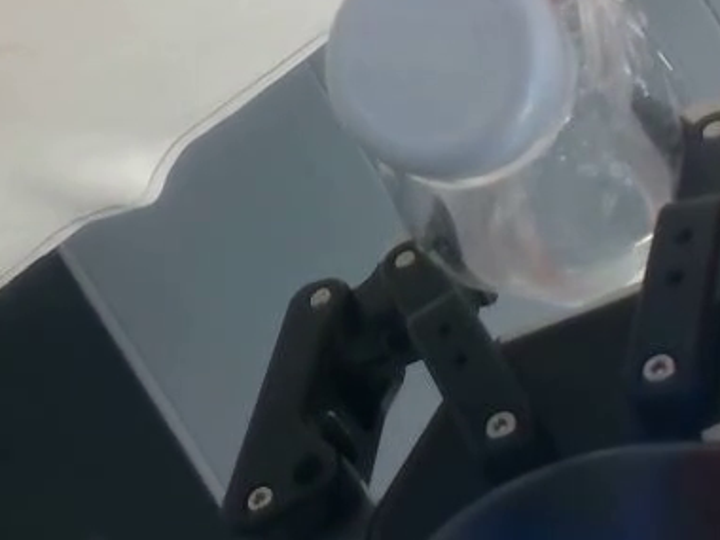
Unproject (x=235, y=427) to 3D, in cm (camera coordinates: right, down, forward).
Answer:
(-15.0, 19.0, 139.4)

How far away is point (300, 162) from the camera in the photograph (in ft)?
4.36

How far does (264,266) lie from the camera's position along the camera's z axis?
4.461ft

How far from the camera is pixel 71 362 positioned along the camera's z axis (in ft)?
4.37

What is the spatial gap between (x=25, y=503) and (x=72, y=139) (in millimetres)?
701

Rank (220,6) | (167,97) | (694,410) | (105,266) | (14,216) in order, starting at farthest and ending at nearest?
(105,266) > (14,216) > (167,97) > (220,6) > (694,410)

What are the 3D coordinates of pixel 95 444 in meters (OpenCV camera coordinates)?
(-0.293, 0.194, 1.293)

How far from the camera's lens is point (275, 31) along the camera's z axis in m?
0.60

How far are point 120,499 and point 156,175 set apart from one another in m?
0.67

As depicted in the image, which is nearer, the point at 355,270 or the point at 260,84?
the point at 260,84

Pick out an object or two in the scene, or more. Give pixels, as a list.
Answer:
- bottle (558, 190)
- cap (451, 63)

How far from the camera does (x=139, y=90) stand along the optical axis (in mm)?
565

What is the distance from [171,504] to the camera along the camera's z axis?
1330 mm

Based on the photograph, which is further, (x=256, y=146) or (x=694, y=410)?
(x=256, y=146)

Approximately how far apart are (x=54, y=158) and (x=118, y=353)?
33.06 inches

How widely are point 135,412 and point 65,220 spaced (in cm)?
69.2

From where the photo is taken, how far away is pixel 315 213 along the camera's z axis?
1.33 meters

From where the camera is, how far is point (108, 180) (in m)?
0.68
